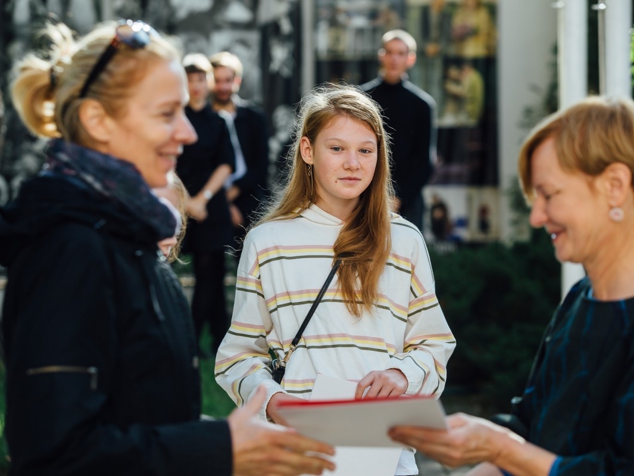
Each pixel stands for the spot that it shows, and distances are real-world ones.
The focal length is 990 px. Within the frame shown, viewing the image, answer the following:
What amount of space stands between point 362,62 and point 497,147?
1753mm

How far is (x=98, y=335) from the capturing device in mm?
1944

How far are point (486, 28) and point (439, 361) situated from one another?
8064 mm

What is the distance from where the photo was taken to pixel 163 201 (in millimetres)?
2159

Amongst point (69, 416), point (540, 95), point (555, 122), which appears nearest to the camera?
point (69, 416)

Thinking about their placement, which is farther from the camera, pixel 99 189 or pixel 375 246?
pixel 375 246

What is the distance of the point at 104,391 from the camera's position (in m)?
1.95

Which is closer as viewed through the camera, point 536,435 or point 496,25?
point 536,435

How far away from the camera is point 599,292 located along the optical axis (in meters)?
2.22

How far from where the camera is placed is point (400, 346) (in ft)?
10.6

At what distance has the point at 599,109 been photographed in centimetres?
216

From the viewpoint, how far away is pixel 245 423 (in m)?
2.08

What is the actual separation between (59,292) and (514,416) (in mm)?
1144

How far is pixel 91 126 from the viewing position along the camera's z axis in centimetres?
209

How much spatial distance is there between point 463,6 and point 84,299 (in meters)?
9.36

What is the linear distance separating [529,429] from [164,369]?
89 centimetres

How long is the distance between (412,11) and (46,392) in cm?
938

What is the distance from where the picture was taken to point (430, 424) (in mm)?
2120

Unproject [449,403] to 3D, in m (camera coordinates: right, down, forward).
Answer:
(0.98, 1.23, 7.30)

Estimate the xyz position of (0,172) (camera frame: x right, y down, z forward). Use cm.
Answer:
(-334, -69, 1045)

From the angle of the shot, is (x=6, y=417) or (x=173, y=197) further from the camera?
(x=173, y=197)

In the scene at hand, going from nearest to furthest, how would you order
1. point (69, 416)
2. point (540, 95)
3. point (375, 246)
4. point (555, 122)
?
point (69, 416) → point (555, 122) → point (375, 246) → point (540, 95)

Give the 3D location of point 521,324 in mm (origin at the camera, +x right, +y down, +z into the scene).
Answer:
(1578, 665, 7570)
